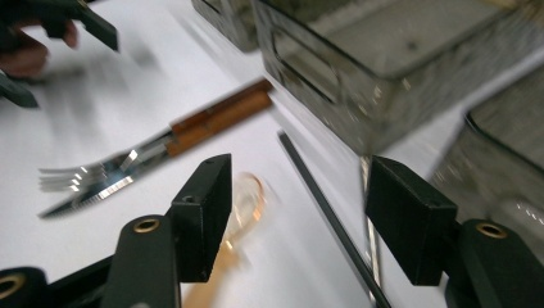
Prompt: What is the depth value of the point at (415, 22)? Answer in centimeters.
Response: Around 29.4 centimeters.

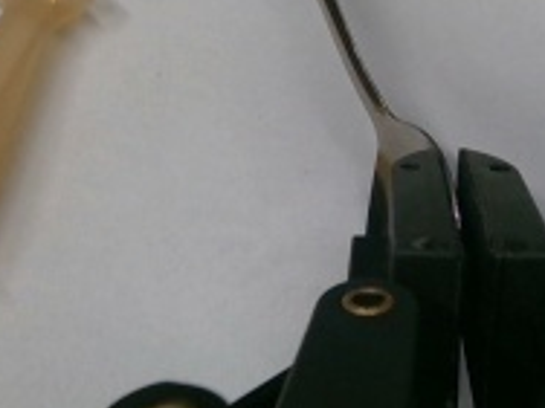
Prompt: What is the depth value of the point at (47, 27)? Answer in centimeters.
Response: Around 16.7 centimeters.

